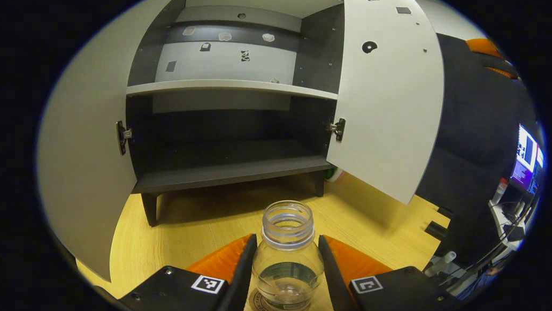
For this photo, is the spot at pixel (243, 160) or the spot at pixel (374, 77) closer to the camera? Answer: Looks like the spot at pixel (374, 77).
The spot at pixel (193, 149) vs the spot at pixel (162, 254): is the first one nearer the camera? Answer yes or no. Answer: no
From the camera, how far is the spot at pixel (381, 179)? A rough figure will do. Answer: It's roughly 289 millimetres from the lens.
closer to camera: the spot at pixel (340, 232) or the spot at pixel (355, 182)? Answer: The spot at pixel (340, 232) is nearer.
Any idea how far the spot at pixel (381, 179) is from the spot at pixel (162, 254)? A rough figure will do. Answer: Just about 466 millimetres.
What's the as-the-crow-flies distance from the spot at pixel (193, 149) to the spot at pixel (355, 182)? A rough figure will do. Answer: roughly 546 millimetres
